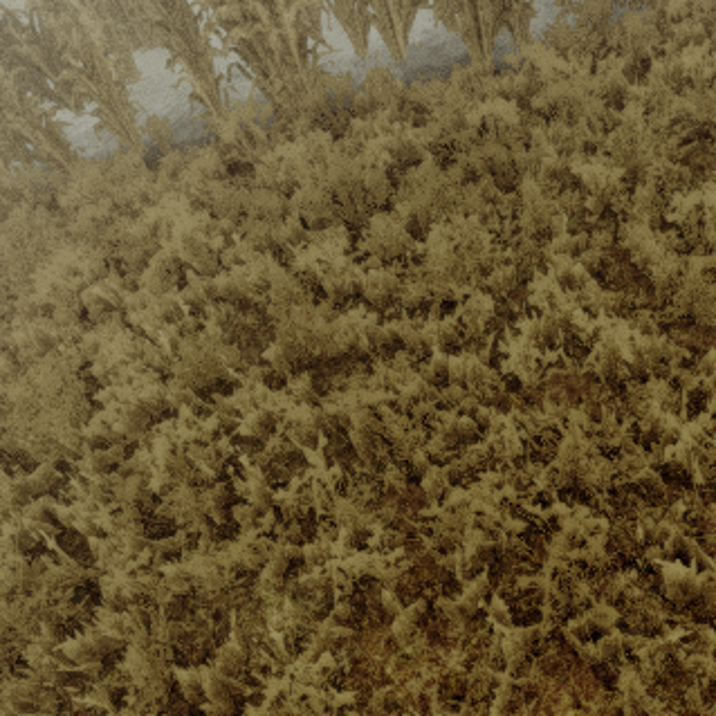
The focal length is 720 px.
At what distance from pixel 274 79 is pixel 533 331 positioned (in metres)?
4.42

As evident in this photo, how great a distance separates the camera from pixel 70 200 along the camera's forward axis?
8.03 meters

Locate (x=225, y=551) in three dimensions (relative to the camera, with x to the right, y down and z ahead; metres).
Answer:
(-0.89, 1.27, 4.97)

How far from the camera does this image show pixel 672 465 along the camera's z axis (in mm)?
4436

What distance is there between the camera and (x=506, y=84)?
22.9 ft

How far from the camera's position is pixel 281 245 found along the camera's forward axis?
666cm

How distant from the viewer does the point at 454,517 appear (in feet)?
15.8

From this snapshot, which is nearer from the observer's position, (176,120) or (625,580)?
(625,580)

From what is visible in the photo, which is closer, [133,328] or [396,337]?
[396,337]

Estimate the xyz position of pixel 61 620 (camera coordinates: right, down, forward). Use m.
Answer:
(-1.99, 1.74, 5.00)

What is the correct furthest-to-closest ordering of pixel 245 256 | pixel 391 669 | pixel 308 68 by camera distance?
pixel 308 68 > pixel 245 256 > pixel 391 669

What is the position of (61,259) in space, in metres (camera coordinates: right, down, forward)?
(-3.01, -1.02, 7.17)

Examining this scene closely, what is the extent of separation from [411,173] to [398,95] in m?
1.42

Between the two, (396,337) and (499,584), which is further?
(396,337)

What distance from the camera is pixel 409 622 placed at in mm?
4443

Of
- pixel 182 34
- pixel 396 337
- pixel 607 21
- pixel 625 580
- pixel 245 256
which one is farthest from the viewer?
pixel 182 34

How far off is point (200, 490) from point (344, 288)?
2078mm

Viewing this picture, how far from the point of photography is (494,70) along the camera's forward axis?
7766 millimetres

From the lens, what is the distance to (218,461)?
5.45 metres

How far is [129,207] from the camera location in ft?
26.3

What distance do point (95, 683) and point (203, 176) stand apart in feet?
16.2

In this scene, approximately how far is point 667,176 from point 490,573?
357 centimetres

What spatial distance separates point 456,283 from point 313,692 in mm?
3145
